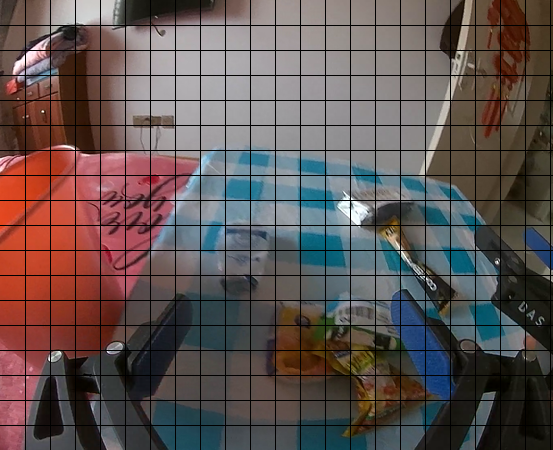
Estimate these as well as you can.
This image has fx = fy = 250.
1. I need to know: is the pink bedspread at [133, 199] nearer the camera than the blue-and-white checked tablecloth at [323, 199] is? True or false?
false
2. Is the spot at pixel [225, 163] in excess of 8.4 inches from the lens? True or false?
true
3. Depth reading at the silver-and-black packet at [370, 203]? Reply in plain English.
As far as I can tell, the silver-and-black packet at [370, 203] is 13.3 inches from the camera.
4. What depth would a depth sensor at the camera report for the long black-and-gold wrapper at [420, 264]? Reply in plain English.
Relative to the camera, the long black-and-gold wrapper at [420, 264] sits at a depth of 10.6 inches.
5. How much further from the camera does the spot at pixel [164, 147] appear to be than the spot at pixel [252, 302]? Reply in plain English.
The spot at pixel [164, 147] sits deeper in the scene than the spot at pixel [252, 302], by 52.6 inches.
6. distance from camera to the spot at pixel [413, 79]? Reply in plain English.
The depth at the spot at pixel [413, 79] is 43.9 inches.
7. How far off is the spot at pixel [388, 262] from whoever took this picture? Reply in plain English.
Seen from the camera, the spot at pixel [388, 262] lies at a depth of 11.5 inches.
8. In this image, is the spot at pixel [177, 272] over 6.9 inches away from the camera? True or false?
true
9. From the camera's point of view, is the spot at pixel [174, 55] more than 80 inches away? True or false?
false
